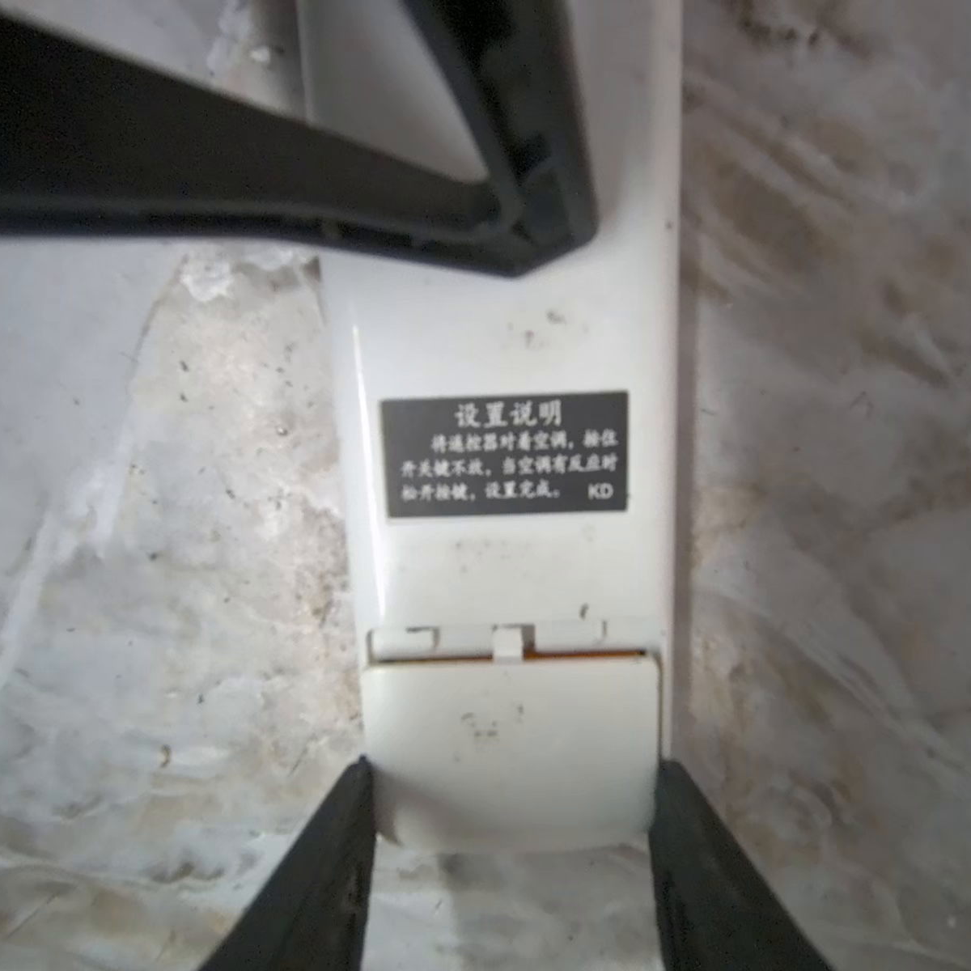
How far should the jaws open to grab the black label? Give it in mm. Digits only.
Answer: 16
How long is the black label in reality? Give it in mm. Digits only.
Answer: 37
